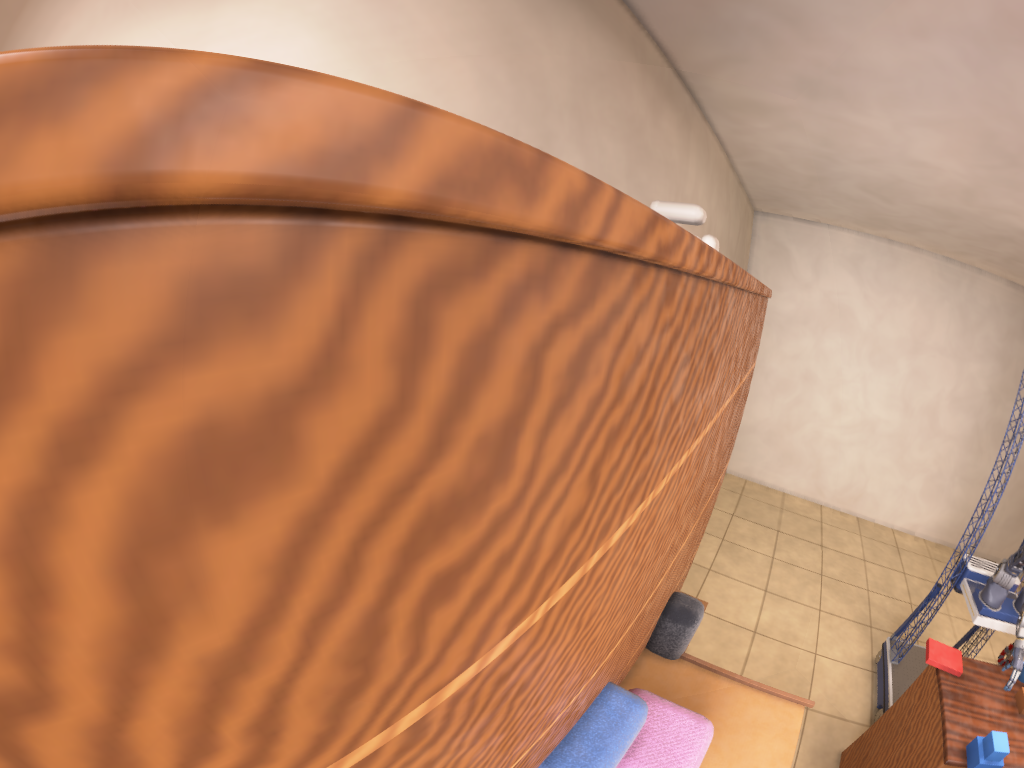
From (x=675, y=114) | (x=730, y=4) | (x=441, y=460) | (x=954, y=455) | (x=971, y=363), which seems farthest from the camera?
(x=954, y=455)

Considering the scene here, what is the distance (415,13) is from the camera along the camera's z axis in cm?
44.8

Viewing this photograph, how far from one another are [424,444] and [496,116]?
71.6cm

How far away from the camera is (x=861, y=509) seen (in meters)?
3.078

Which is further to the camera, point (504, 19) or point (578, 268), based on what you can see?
point (504, 19)

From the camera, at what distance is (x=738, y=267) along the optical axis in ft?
1.625

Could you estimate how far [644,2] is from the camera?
2.701ft

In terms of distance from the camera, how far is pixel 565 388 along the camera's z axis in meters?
0.200

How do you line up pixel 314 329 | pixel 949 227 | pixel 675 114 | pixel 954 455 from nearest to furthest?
pixel 314 329 → pixel 675 114 → pixel 949 227 → pixel 954 455

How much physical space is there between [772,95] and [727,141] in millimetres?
718

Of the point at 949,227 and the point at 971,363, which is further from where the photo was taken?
the point at 971,363

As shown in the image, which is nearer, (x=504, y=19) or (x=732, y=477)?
(x=504, y=19)

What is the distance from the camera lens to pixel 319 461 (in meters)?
0.103

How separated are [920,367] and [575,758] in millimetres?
4252

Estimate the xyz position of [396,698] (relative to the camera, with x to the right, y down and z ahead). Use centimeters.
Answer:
(-5.5, 15.0, 15.6)

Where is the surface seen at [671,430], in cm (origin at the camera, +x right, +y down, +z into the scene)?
(16.6, 4.8, 41.4)

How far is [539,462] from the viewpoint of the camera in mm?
199

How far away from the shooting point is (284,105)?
6.1 cm

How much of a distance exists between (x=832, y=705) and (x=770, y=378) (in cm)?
301.3

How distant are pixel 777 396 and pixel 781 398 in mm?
47

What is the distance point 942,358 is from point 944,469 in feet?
3.579

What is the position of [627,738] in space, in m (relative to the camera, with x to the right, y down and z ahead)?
(0.244, 0.750, 0.641)

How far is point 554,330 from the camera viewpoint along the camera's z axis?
0.585 feet
